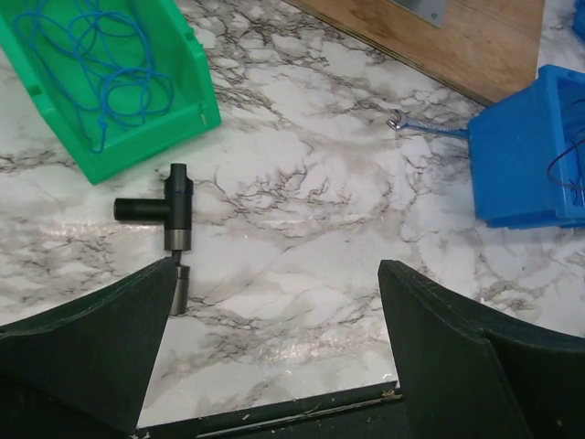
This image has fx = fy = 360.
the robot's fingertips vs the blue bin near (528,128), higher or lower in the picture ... lower
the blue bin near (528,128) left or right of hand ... right
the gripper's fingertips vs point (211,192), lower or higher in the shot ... lower
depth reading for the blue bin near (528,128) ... 14.6 inches
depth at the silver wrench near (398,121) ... 16.6 inches
